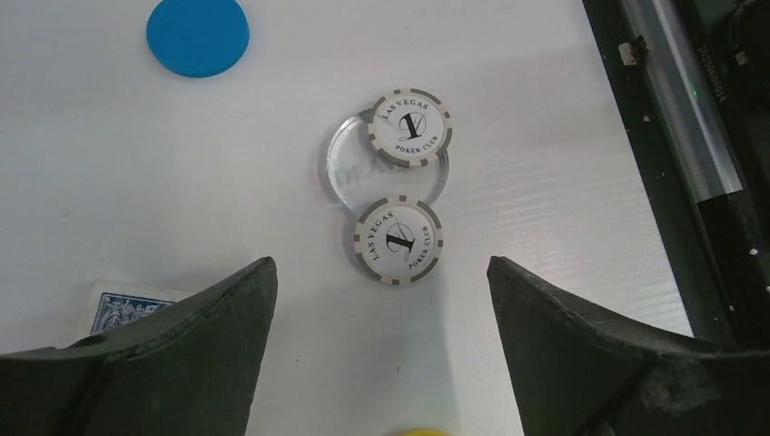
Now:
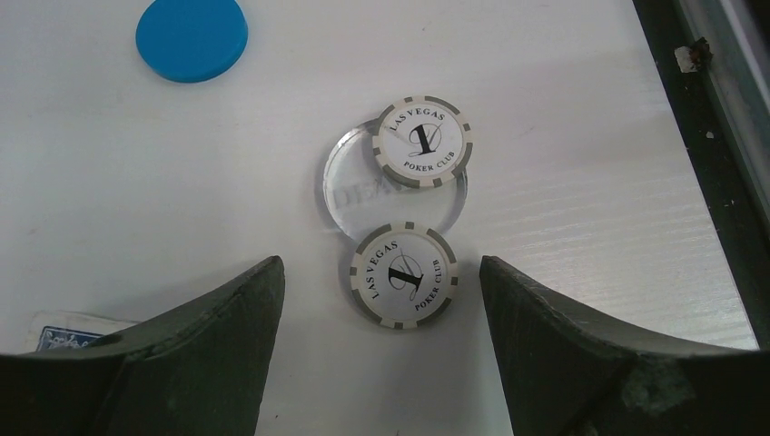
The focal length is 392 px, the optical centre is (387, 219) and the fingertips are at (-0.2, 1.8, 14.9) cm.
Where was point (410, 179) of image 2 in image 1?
[401, 160]
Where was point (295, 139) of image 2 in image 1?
[299, 127]
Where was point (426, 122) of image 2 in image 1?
[412, 111]
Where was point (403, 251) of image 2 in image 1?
[397, 219]
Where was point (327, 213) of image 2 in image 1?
[331, 190]
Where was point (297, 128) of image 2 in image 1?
[300, 117]
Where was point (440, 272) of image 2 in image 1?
[429, 236]
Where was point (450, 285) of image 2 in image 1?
[437, 247]
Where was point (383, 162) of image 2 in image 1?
[378, 146]
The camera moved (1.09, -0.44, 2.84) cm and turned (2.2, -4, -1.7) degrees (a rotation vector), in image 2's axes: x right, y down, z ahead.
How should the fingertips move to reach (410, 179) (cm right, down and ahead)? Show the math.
In image 1: (401, 160)
Lens distortion: small
Corrected for the turn = (401, 160) rotated by (-2.2, 4, 1.7) degrees = (430, 176)
Parallax in x = 430 - 410 = 20 px
Pixels from centre = 430 - 387 = 43 px
Depth = (focal length * move right - pixels from centre * move ahead) / parallax = (392 * 1.09 - 43 * 2.84) / 20 = (427.28 - 122.12) / 20 = 305.16 / 20 = 15.3 cm
Right of the camera = (x - centre x) * depth / focal length = (410 - 387) * 15.3 / 392 = 0.9 cm
Down from the camera = (y - centre y) * depth / focal length = (179 - 219) * 15.3 / 392 = -1.6 cm
Offset = (right, down, depth) - fingertips = (0.9, -1.6, 15.3) - (-0.2, 1.8, 14.9) = (1.1, -3.4, 0.4) cm
Would closing now pinch that exact spot? no
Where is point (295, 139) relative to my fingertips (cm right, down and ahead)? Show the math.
In image 1: (299, 127)
Lens distortion: small
Corrected for the turn = (299, 127) rotated by (-2.2, 4, 1.7) degrees = (330, 142)
Parallax in x = 330 - 295 = 35 px
Pixels from centre = 330 - 387 = -57 px
Depth = (focal length * move right - pixels from centre * move ahead) / parallax = (392 * 1.09 - (-57) * 2.84) / 35 = (427.28 - (-161.88)) / 35 = 589.16 / 35 = 16.8 cm
Right of the camera = (x - centre x) * depth / focal length = (295 - 387) * 16.8 / 392 = -3.9 cm
Down from the camera = (y - centre y) * depth / focal length = (139 - 219) * 16.8 / 392 = -3.4 cm
Offset = (right, down, depth) - fingertips = (-3.9, -3.4, 16.8) - (-0.2, 1.8, 14.9) = (-3.7, -5.2, 1.9) cm
Would closing now pinch that exact spot? no
